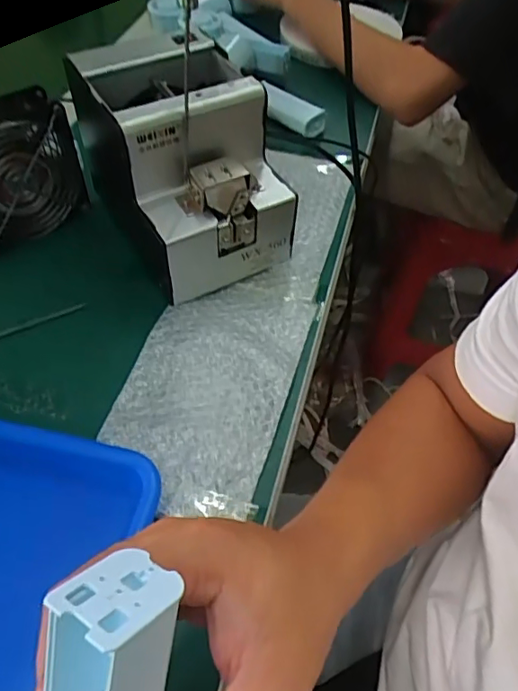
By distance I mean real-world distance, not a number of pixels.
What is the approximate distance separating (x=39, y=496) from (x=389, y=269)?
1.250 meters

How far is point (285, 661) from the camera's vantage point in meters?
0.199

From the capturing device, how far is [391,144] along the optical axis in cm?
88.4

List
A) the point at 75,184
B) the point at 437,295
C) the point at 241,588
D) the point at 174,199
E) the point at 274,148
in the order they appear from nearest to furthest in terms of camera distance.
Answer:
the point at 241,588, the point at 174,199, the point at 75,184, the point at 274,148, the point at 437,295

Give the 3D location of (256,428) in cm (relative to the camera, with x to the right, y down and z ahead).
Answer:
(-0.2, 6.2, 40.9)

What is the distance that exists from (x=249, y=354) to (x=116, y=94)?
272mm

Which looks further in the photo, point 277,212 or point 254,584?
point 277,212

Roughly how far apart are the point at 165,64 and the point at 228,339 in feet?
0.832

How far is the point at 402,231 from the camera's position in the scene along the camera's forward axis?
1387 mm

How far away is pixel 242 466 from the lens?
1.282ft

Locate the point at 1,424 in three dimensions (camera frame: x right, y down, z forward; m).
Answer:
(-0.180, 0.055, 0.383)

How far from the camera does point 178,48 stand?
1.540 ft

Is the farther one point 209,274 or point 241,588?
point 209,274

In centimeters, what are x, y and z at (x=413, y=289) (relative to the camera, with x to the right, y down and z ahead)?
(36.2, -13.2, 128.6)

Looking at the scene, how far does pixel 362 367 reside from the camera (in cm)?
129.6

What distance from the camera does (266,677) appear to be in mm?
194

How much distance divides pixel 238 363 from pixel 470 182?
0.640 meters

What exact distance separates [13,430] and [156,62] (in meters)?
0.328

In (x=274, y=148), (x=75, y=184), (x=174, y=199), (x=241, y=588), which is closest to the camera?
(x=241, y=588)

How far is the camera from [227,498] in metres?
0.382

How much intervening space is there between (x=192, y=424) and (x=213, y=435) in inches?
0.77

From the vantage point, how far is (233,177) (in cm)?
43.7

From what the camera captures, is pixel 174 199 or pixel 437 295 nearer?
pixel 174 199
